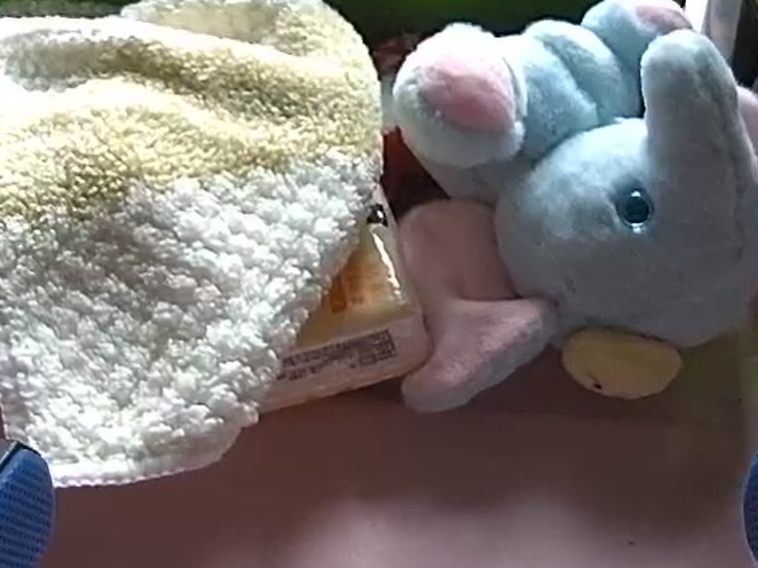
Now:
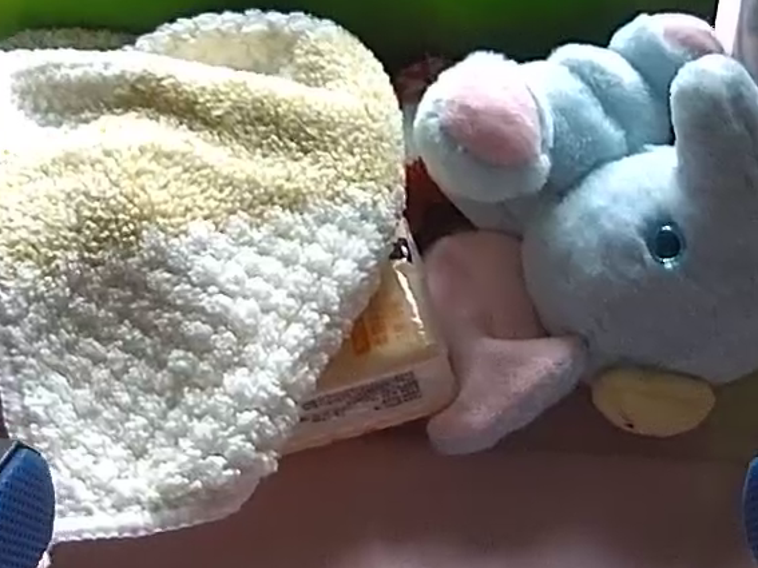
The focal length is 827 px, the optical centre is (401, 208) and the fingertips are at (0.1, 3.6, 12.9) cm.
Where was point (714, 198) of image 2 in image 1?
[682, 165]
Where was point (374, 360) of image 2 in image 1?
[351, 318]
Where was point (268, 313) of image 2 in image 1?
[250, 268]
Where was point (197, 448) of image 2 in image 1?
[180, 397]
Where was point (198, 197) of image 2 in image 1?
[184, 156]
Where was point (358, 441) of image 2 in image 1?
[333, 400]
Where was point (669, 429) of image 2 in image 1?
[636, 391]
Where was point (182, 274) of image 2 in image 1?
[168, 229]
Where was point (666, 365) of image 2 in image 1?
[633, 327]
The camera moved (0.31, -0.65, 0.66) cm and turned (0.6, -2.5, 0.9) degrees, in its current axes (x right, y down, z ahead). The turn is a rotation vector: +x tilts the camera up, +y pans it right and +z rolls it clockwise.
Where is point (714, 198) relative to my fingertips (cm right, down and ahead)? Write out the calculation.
Match in image 1: (682, 165)
Lens distortion: large, but it has little effect on this depth
Corrected for the turn = (682, 165) rotated by (-0.6, 2.5, -0.9) degrees = (722, 168)
Shift in y = 168 - 198 = -30 px
Pixels from centre = 168 - 208 = -40 px
Depth = (focal length * move down - pixels from centre * move ahead) / shift = (827 * (-0.65) - (-40) * 0.66) / (-30) = (-537.55 - (-26.4)) / (-30) = -511.15 / (-30) = 17.0 cm
Right of the camera ≈ 6.8 cm
Down from the camera ≈ -0.2 cm
Offset = (right, down, depth) - fingertips = (6.8, -0.2, 17.0) - (0.1, 3.6, 12.9) = (6.7, -3.8, 4.1) cm
Between the fingers? no
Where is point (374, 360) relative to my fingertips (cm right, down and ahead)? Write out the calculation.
Match in image 1: (351, 318)
Lens distortion: small
Corrected for the turn = (351, 318) rotated by (-0.6, 2.5, -0.9) degrees = (389, 327)
Shift in y = 327 - 360 = -33 px
Pixels from centre = 327 - 208 = 119 px
Depth = (focal length * move down - pixels from centre * move ahead) / shift = (827 * (-0.65) - 119 * 0.66) / (-33) = (-537.55 - 78.54) / (-33) = -616.09 / (-33) = 18.7 cm
Right of the camera = (x - centre x) * depth / focal length = (374 - 401) * 18.7 / 827 = -0.6 cm
Down from the camera = (y - centre y) * depth / focal length = (360 - 208) * 18.7 / 827 = 3.4 cm
Offset = (right, down, depth) - fingertips = (-0.6, 3.4, 18.7) - (0.1, 3.6, 12.9) = (-0.7, -0.2, 5.8) cm
Between the fingers? no
